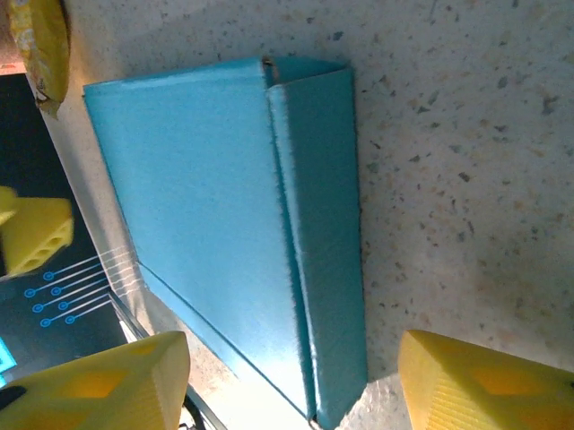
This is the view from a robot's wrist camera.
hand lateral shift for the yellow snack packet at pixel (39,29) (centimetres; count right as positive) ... -19
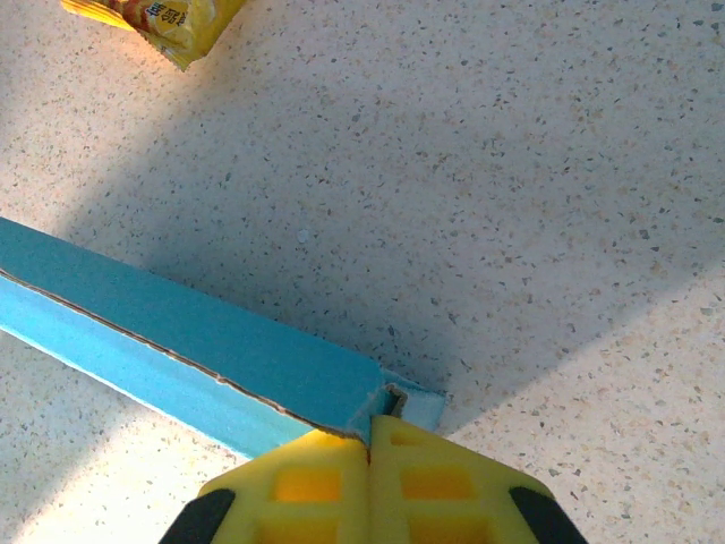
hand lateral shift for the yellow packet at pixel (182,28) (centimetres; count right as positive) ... -10
